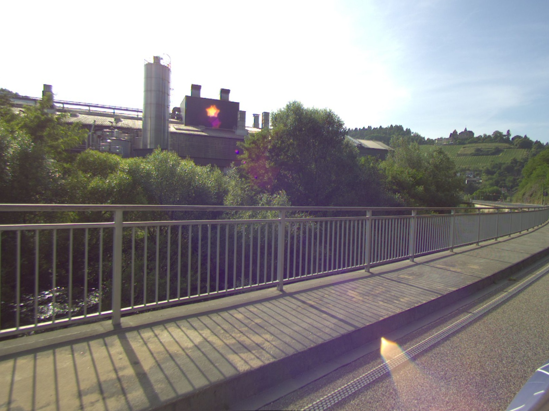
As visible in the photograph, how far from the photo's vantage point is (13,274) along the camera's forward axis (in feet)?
56.3

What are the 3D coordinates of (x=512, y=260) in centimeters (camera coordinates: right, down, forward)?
(580, 129, 831)

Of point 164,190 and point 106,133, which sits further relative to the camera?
point 106,133

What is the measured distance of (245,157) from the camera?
35.0 meters

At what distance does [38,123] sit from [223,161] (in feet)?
160

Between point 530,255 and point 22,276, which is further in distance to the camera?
point 22,276

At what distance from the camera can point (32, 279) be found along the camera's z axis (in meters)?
20.1

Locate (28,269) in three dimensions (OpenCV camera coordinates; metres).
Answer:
(-14.73, 3.71, 20.47)

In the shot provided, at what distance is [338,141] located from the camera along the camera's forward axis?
34.7 m

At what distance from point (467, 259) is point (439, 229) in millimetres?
924

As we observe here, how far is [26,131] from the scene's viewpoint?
19.8 metres

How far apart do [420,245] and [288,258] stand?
18.8 metres

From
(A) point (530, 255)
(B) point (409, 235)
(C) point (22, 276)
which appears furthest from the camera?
(C) point (22, 276)

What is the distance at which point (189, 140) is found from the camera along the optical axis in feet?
212

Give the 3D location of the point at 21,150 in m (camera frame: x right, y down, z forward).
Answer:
(-12.88, -2.69, 17.34)

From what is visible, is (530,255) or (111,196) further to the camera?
(111,196)

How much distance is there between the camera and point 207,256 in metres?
21.6

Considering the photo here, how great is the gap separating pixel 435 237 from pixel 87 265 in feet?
68.1

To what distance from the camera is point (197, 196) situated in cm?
2347

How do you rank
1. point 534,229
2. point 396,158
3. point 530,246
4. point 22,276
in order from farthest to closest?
point 396,158
point 22,276
point 534,229
point 530,246

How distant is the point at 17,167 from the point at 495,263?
20.6m

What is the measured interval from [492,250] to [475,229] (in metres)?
0.90

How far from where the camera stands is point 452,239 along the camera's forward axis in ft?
30.2
